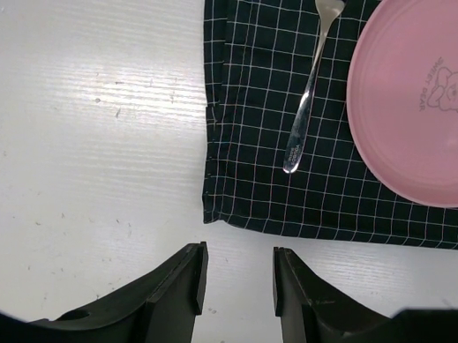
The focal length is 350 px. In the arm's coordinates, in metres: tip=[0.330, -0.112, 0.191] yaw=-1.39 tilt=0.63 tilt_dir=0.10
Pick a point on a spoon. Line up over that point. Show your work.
Spoon: pixel (297, 138)
Spot straight below the gripper: (234, 186)
Offset right in the picture ≈ 0.056 m
Offset up in the picture ≈ 0.042 m
Picture right, in the arm's axes = (cos(yaw), sin(yaw)) = (cos(-1.39), sin(-1.39)) = (0.180, -0.984)
Picture up, in the arm's axes = (-sin(yaw), cos(yaw)) = (0.984, 0.180)
Move = offset right × picture right + offset up × picture up = 0.056 × (0.180, -0.984) + 0.042 × (0.984, 0.180) = (0.051, -0.048) m
Goal = tip + move = (0.330, -0.112) + (0.051, -0.048) = (0.381, -0.160) m
Length of the move = √(0.051² + (-0.048)²) = 0.070 m
Lined up already (within 0.02 m)? 0.070 ≥ 0.02, so no
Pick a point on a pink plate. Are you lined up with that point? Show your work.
Pink plate: pixel (440, 81)
Spot straight below the gripper: (234, 186)
Offset right in the picture ≈ 0.178 m
Offset up in the picture ≈ 0.090 m
Picture right, in the arm's axes = (cos(yaw), sin(yaw)) = (cos(-1.39), sin(-1.39)) = (0.180, -0.984)
Picture up, in the arm's axes = (-sin(yaw), cos(yaw)) = (0.984, 0.180)
Move = offset right × picture right + offset up × picture up = 0.178 × (0.180, -0.984) + 0.090 × (0.984, 0.180) = (0.121, -0.159) m
Goal = tip + move = (0.330, -0.112) + (0.121, -0.159) = (0.451, -0.271) m
Length of the move = √(0.121² + (-0.159)²) = 0.200 m
Lined up (within 0.02 m)? 0.200 ≥ 0.02, so no
